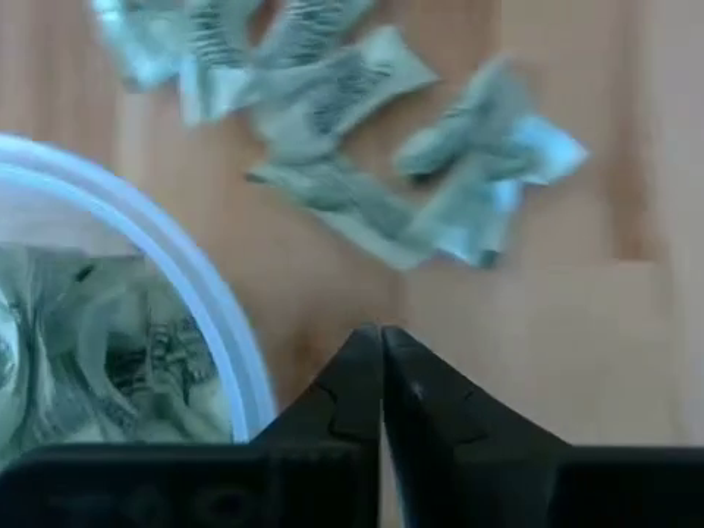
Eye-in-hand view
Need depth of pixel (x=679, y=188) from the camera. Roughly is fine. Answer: 15 centimetres
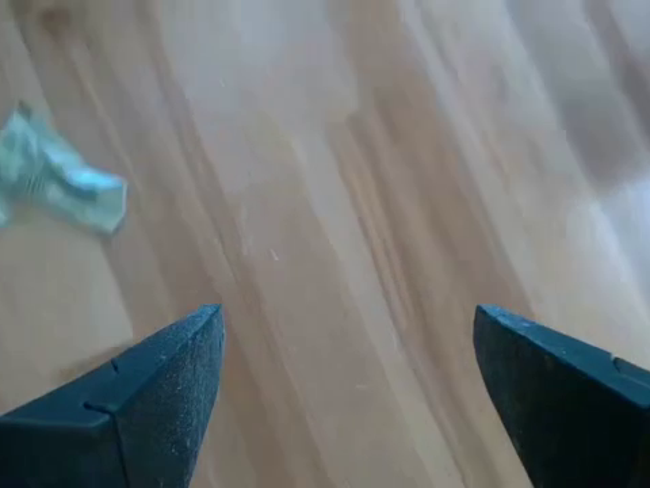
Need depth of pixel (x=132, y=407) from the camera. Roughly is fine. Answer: 6 centimetres
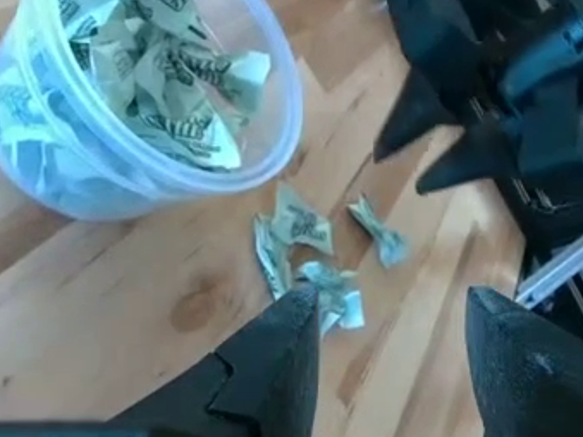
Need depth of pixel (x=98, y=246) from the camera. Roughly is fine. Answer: 25 centimetres
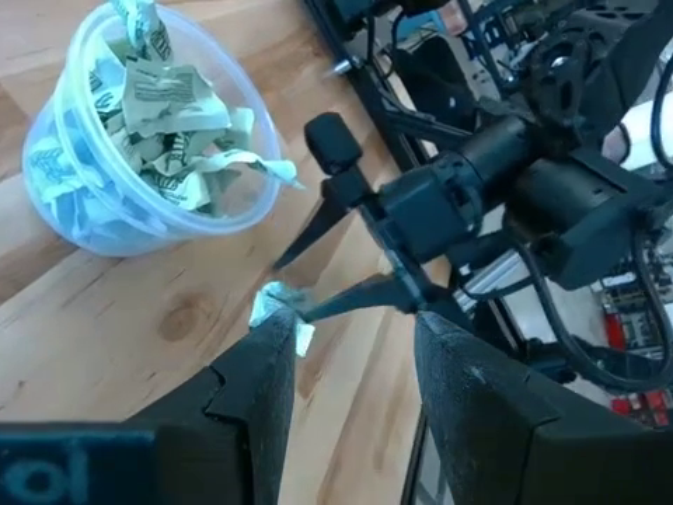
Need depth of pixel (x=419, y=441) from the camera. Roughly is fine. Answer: 44 centimetres
